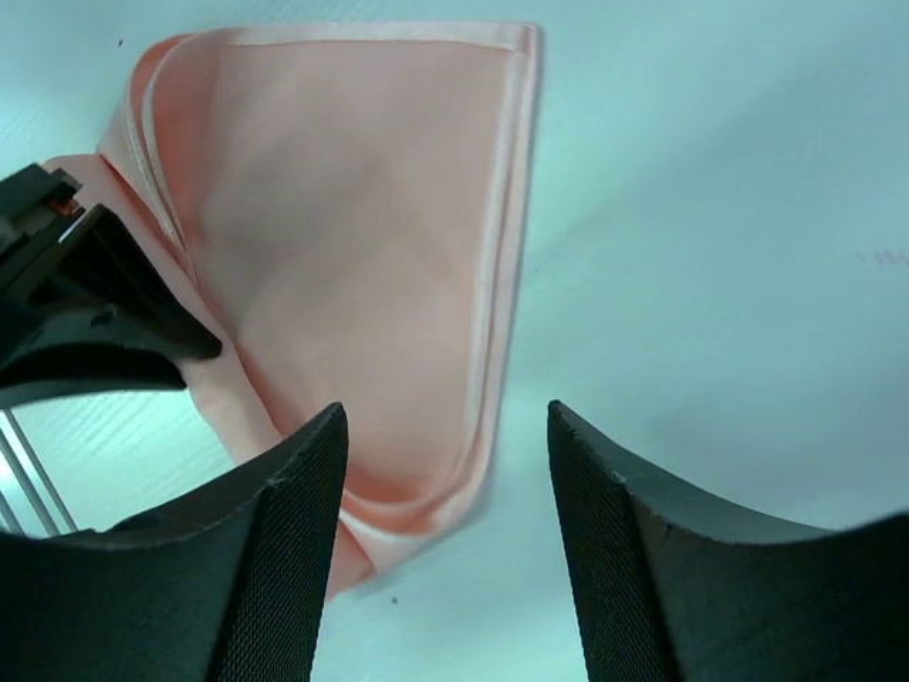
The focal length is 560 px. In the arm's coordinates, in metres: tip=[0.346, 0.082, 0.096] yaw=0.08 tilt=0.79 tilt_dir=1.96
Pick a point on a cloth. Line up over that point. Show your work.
Cloth: pixel (320, 181)
Going straight down, the gripper lands at: (509, 367)
Gap right in the picture: about -0.086 m
Gap up in the picture: about 0.081 m
Picture right, in the arm's axes = (cos(yaw), sin(yaw)) = (cos(0.08), sin(0.08)) = (0.997, 0.080)
Picture up, in the arm's axes = (-sin(yaw), cos(yaw)) = (-0.080, 0.997)
Move = gap right * picture right + gap up * picture up = -0.086 * (0.997, 0.080) + 0.081 * (-0.080, 0.997) = (-0.092, 0.074) m
New position = tip + move = (0.346, 0.082) + (-0.092, 0.074) = (0.254, 0.156) m
Distance to move = sqrt((-0.092)^2 + 0.074^2) = 0.118 m
Already lined up (within 0.02 m)? 0.118 >= 0.02, so no
